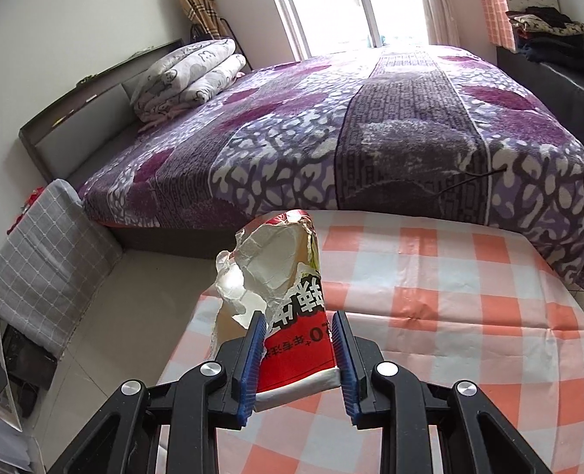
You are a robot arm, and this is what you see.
The camera is separated from the orange-and-white tablecloth seen at (452, 352) by 231 mm.
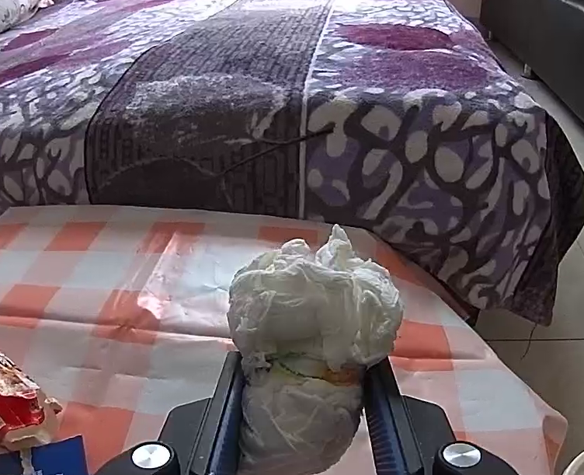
The camera is separated from the point at (269, 427) by 98 mm.
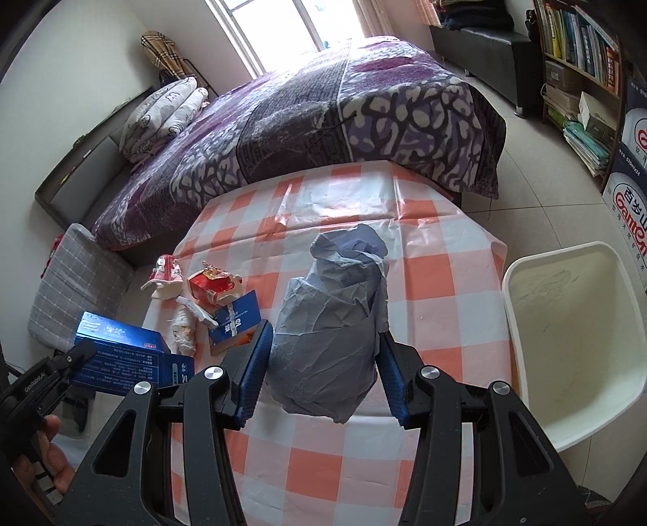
The camera is separated from the grey-blue crumpled paper wad seen at (331, 335) by 95 mm.
